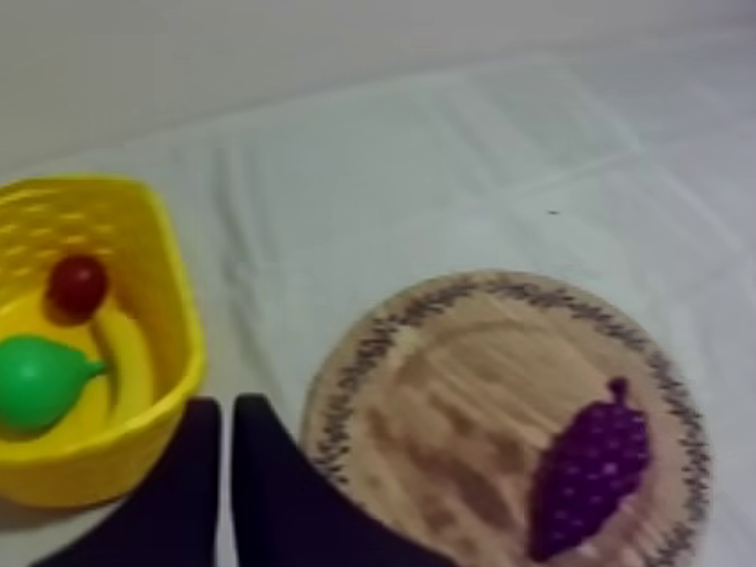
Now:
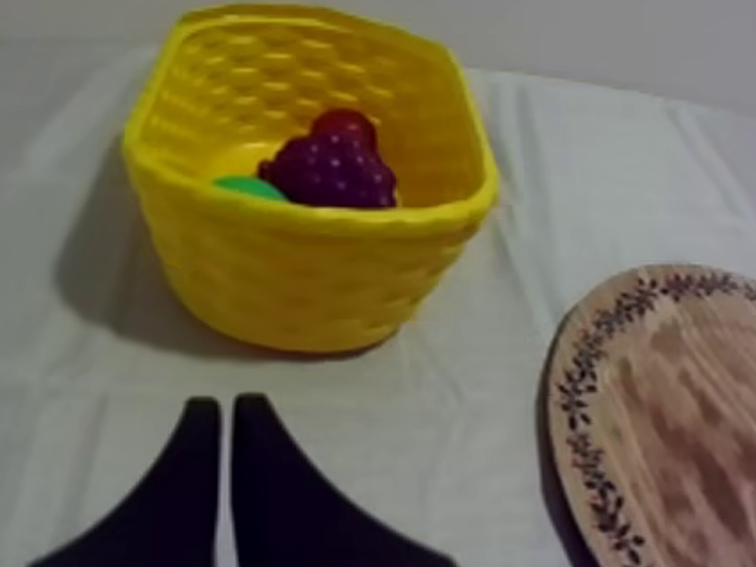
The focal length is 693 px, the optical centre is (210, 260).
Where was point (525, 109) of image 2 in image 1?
[246, 159]
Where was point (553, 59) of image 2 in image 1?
[265, 88]
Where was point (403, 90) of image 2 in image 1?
[120, 225]
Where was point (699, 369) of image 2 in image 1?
[448, 386]
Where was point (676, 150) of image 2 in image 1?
[400, 146]
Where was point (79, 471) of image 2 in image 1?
out of view
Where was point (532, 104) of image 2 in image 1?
[252, 150]
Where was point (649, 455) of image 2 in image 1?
[409, 488]
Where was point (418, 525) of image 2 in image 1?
out of view
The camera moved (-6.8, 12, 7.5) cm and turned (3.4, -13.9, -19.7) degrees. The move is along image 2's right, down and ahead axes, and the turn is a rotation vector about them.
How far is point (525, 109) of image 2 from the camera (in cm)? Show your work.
In image 1: (246, 159)
Lens distortion: too large to triangulate
Depth by eye ≈ 56.3 cm
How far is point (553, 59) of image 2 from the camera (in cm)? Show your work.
In image 1: (265, 88)
Lens distortion: too large to triangulate
Depth by eye ≈ 61.3 cm
